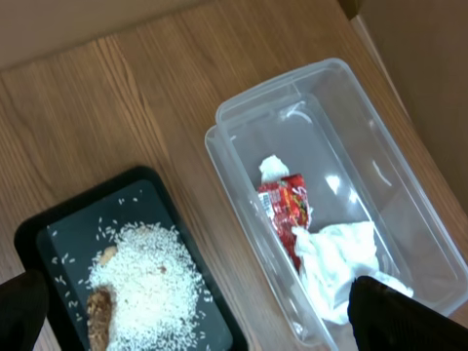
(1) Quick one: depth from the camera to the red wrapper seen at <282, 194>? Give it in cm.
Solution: approximately 40.9 centimetres
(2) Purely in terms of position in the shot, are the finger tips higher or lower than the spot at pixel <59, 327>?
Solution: higher
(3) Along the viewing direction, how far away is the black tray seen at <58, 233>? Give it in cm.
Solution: approximately 40.1 centimetres
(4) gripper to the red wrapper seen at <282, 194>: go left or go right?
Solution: right
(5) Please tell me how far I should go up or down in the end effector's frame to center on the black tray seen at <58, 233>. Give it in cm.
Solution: down by 16.9 centimetres
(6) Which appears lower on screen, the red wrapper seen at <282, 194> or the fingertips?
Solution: the fingertips
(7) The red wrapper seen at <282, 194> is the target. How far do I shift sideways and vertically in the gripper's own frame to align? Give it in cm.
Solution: right by 10.6 centimetres; down by 12.9 centimetres
